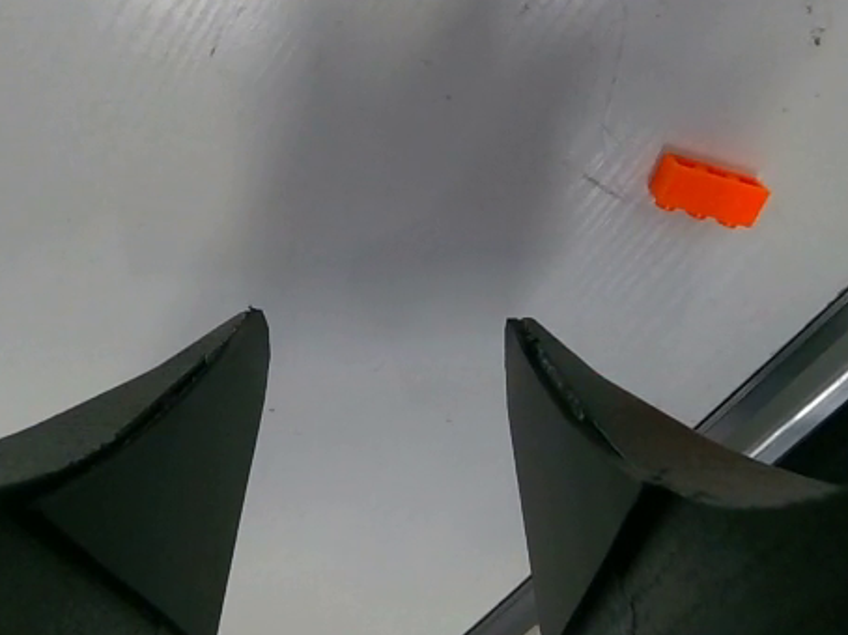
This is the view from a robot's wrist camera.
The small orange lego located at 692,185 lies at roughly 16.5 centimetres from the camera.
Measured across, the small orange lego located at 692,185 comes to 1.3 centimetres.
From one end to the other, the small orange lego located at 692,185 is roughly 2.6 centimetres.
